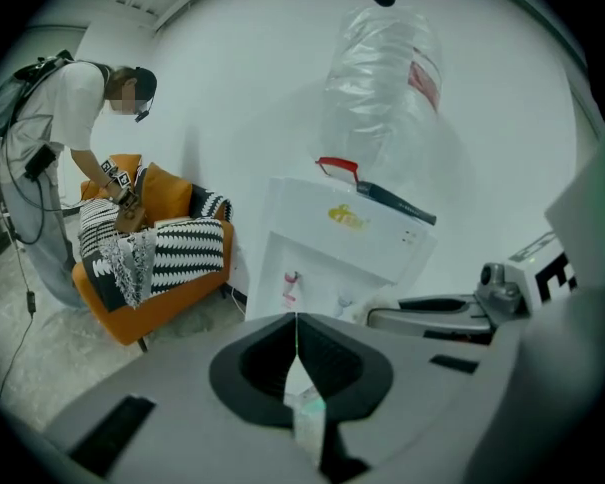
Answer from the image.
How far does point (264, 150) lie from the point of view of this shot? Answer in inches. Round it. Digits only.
22

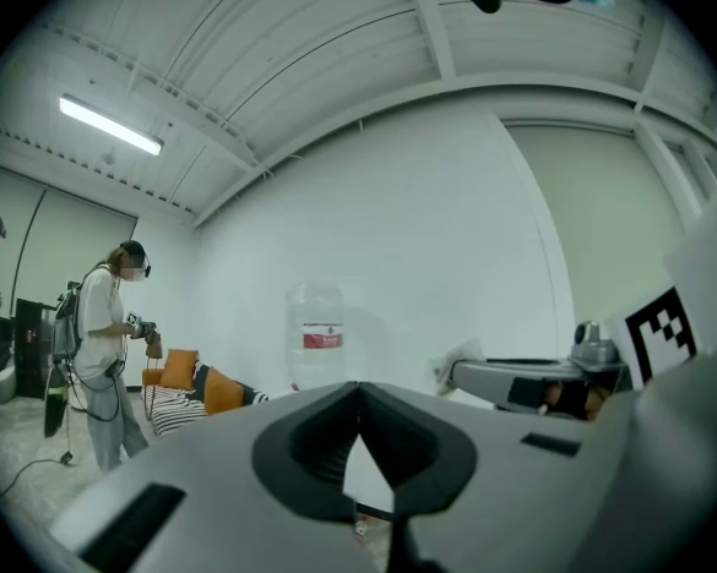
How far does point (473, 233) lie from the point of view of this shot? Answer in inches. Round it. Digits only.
30

